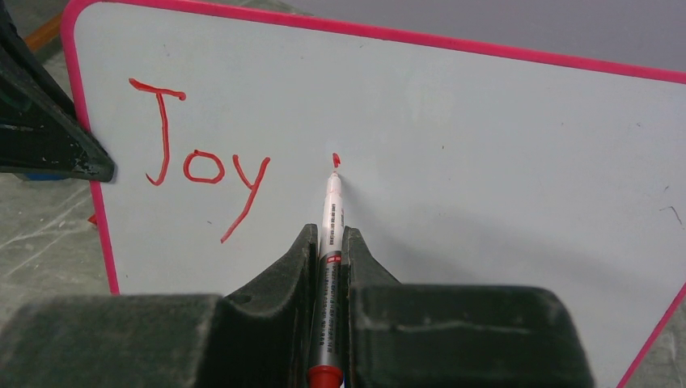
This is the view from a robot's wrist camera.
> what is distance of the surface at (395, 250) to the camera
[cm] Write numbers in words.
Twenty-three centimetres
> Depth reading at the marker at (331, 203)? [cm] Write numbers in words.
Seventeen centimetres
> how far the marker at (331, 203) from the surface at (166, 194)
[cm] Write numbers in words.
Eleven centimetres
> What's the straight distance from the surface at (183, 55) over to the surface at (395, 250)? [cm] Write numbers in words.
Seventeen centimetres
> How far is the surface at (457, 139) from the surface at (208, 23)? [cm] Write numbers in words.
Fourteen centimetres
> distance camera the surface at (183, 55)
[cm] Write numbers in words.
Eighteen centimetres
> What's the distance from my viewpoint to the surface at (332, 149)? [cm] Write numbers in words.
Twenty centimetres
